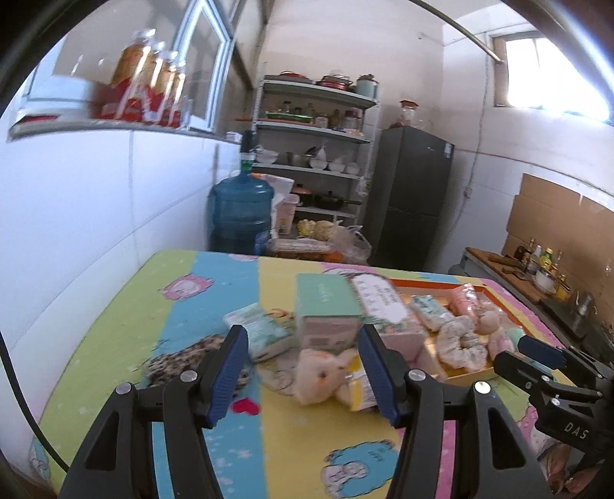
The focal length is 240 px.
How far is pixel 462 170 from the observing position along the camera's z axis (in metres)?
1.689

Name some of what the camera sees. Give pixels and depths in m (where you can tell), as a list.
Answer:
- water jug [240, 215]
- leopard scrunchie [192, 365]
- white tiled wall [76, 230]
- yellow packet [361, 388]: 0.179 m
- green box [326, 306]: 0.246 m
- tissue pack [262, 334]: 0.245 m

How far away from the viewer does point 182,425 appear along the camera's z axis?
0.162 feet

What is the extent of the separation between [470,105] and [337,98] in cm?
132.3

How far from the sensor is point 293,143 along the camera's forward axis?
76.49 inches

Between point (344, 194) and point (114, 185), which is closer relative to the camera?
point (114, 185)

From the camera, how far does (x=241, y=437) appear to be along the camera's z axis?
16.1 centimetres

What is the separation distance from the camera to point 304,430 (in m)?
0.177

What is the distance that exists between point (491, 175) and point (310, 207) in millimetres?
1630

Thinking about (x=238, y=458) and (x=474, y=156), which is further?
(x=474, y=156)

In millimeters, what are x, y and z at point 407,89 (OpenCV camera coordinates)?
(1087, -1891, 1777)

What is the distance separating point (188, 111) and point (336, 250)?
83.0 cm

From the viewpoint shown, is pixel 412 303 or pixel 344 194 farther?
pixel 344 194

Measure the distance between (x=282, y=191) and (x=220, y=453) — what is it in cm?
128.6

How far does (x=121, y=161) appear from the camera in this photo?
265 millimetres

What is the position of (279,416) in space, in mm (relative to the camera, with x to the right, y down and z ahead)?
(-24, 138, 188)

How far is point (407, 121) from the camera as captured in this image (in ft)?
5.625

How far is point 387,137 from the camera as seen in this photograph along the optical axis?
181.0cm
